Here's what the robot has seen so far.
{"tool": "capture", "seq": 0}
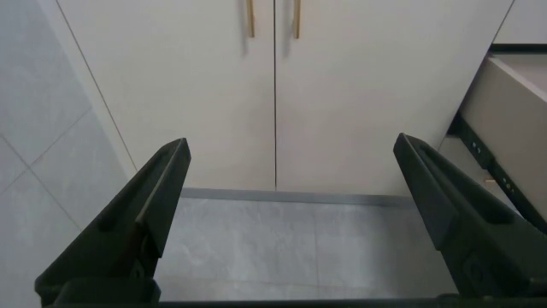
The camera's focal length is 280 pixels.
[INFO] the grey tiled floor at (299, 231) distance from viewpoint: 88.1 centimeters.
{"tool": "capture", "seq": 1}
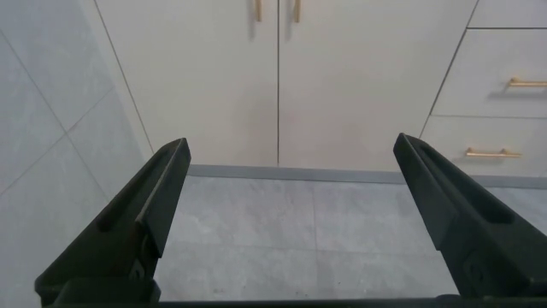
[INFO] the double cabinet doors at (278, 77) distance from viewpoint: 69.9 centimeters.
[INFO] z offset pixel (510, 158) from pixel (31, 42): 35.9 centimeters.
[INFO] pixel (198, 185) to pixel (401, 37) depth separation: 42.5 centimeters.
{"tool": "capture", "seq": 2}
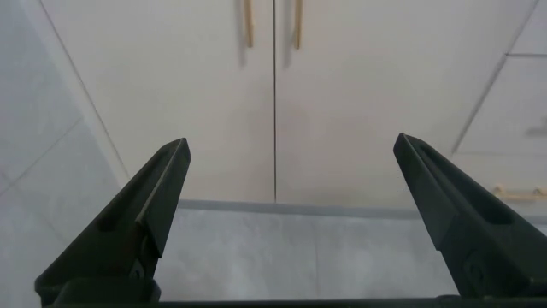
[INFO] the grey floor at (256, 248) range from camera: 84.5 centimeters.
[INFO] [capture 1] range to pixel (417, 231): 86.9 centimeters.
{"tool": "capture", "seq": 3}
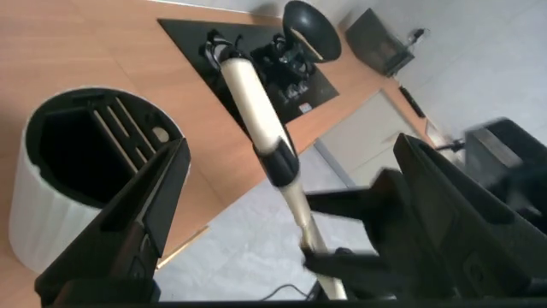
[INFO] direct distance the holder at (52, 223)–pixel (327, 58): 100.9 centimeters.
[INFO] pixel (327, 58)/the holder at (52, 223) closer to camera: The holder at (52, 223).
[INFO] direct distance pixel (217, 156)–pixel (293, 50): 52.2 centimeters.
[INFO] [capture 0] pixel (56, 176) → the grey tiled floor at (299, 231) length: 64.6 centimeters.
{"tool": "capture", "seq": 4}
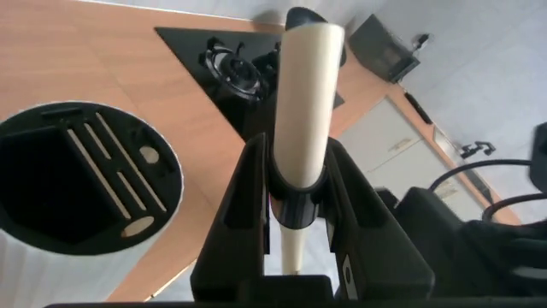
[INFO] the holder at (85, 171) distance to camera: 21.9 centimeters.
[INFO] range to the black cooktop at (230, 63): 80.1 centimeters.
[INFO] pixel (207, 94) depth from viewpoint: 68.7 centimeters.
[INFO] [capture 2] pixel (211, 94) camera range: 56.9 centimeters.
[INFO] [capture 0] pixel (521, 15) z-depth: 47.5 centimeters.
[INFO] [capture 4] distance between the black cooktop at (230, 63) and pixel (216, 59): 4.3 centimeters.
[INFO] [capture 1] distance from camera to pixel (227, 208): 95.7 centimeters.
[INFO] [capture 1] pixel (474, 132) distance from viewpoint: 78.3 centimeters.
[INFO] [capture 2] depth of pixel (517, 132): 59.1 centimeters.
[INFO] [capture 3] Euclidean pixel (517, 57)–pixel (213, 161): 206.5 centimeters.
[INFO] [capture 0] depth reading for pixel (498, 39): 50.1 centimeters.
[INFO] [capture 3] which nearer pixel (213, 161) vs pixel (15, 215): Pixel (15, 215).
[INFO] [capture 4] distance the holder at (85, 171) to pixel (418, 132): 185.8 centimeters.
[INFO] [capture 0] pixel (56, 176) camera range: 56.3 centimeters.
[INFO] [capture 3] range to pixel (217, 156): 61.1 centimeters.
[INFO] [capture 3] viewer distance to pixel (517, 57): 168.9 centimeters.
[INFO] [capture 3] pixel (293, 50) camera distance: 94.0 centimeters.
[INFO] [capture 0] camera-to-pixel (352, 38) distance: 51.7 centimeters.
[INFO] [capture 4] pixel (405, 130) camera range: 175.6 centimeters.
